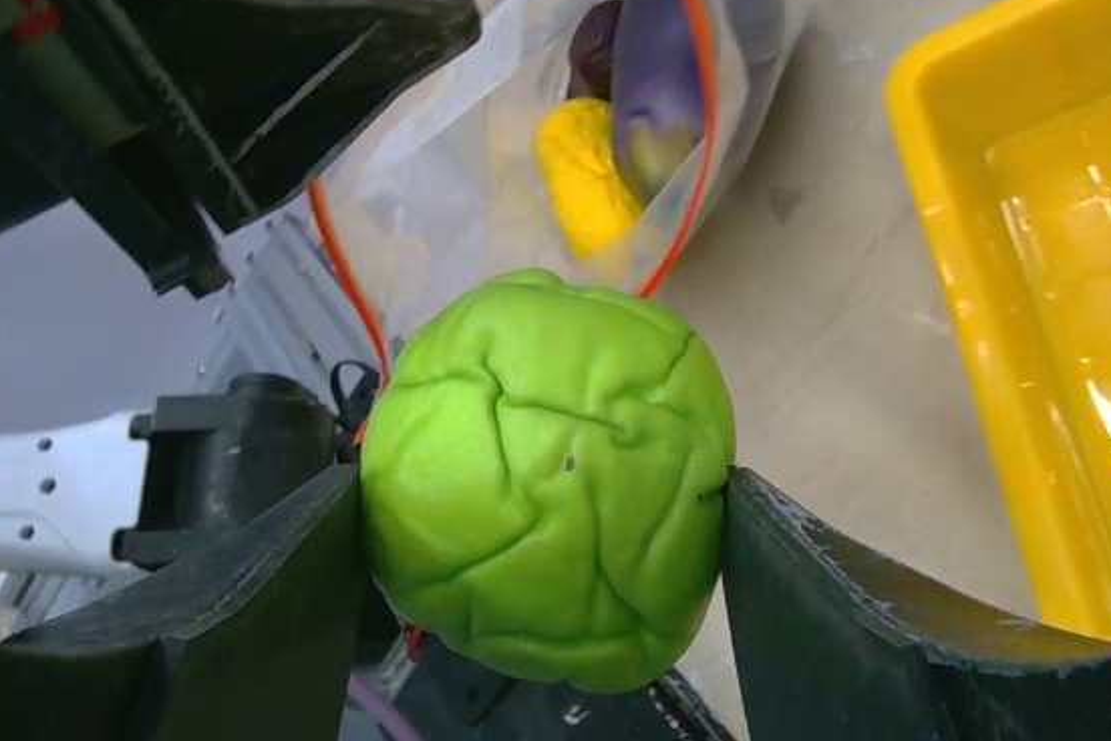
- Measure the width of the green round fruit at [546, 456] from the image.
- Roughly 2.1 inches.
